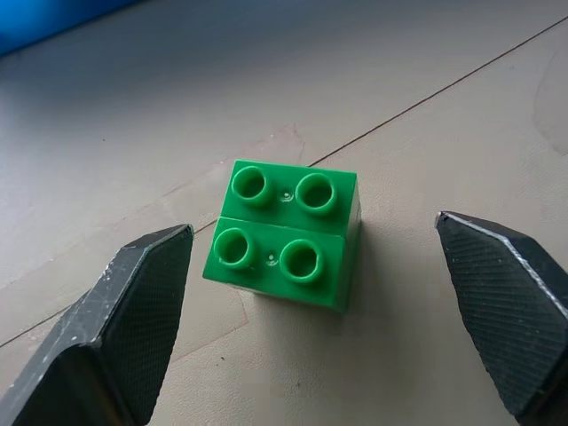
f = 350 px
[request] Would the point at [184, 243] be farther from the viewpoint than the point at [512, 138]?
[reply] no
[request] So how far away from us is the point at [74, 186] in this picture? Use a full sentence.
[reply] The distance between the lens and the point at [74, 186] is 0.163 m.
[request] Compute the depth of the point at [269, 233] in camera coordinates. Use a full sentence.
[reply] In this image, the depth of the point at [269, 233] is roughly 0.094 m.
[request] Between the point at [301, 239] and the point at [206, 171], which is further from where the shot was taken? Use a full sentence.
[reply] Of the point at [206, 171] and the point at [301, 239], the more remote from the camera is the point at [206, 171].
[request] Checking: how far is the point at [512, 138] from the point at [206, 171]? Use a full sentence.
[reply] Between the point at [512, 138] and the point at [206, 171], the distance is 0.114 m.
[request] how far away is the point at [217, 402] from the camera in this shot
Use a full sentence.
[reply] Seen from the camera, the point at [217, 402] lies at a depth of 0.114 m.
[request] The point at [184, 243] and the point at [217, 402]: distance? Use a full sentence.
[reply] The point at [184, 243] and the point at [217, 402] are 0.058 m apart.
